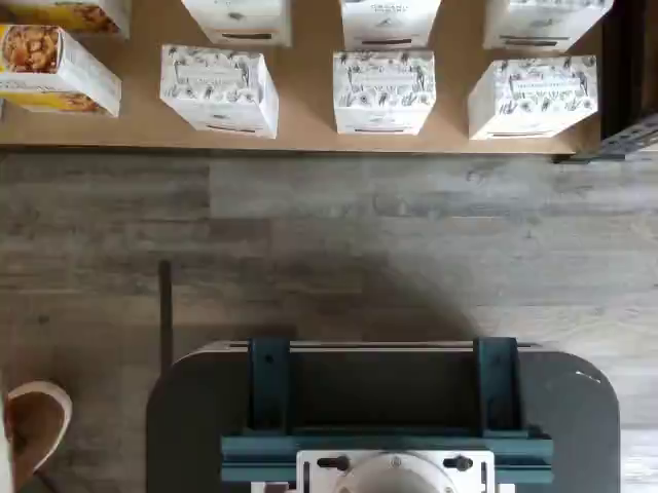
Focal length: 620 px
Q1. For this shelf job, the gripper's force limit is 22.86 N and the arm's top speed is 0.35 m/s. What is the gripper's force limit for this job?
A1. 22.86 N

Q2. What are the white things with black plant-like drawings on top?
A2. They are small printed cartons, standing in rows on a shelf.

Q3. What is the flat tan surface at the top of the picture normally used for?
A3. Holding and displaying goods

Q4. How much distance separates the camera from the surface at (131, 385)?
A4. ~101.3 cm

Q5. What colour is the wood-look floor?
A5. Mostly grey

